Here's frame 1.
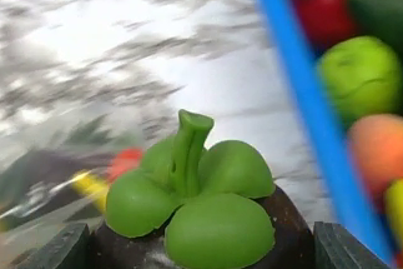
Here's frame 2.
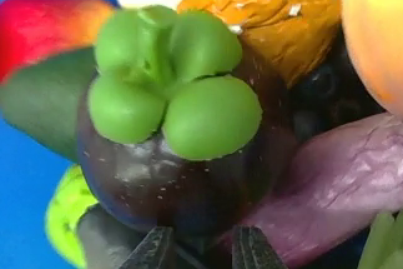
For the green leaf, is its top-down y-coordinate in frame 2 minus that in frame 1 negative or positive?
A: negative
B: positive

A

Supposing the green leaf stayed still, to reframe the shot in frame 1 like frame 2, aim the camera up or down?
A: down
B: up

A

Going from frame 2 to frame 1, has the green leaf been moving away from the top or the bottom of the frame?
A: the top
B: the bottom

A

